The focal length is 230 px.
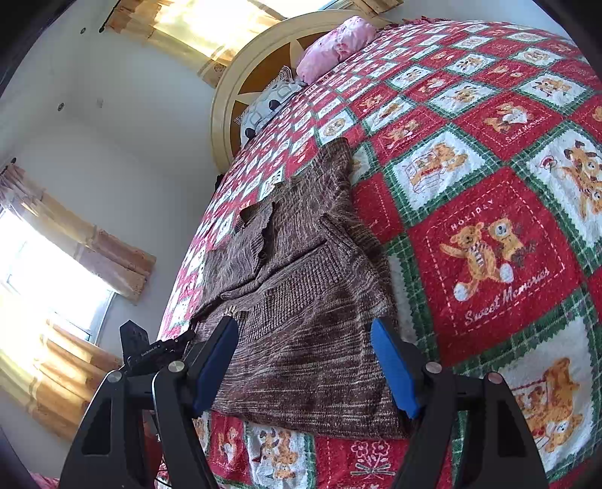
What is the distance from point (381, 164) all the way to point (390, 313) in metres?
0.169

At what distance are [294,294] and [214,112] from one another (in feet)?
6.303

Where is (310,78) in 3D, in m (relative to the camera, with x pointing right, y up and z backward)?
(0.041, 1.040, -1.029)

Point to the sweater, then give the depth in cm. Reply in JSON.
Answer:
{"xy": [332, 301], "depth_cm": 16.3}

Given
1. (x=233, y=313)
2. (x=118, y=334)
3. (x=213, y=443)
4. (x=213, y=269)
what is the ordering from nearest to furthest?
(x=213, y=443), (x=233, y=313), (x=213, y=269), (x=118, y=334)

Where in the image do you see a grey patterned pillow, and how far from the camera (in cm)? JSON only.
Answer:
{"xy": [271, 102], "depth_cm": 122.4}

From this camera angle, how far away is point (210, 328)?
0.355 meters

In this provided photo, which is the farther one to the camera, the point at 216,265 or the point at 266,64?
the point at 266,64

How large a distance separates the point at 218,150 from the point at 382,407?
212.4cm

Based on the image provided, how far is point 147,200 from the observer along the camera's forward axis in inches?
68.05

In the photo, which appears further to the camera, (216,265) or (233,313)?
(216,265)

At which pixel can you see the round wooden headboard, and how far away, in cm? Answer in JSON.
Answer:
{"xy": [240, 87], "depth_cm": 134.8}

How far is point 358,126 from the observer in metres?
0.331

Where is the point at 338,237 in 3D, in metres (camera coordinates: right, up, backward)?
(0.025, 0.015, -0.162)

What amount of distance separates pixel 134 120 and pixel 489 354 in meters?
2.628

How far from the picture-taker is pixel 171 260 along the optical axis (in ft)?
5.561

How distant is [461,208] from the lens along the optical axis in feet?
0.401

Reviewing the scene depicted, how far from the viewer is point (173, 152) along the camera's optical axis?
1809mm

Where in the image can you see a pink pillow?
(338, 45)

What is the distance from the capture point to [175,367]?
69 millimetres

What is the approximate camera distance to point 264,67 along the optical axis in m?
1.231
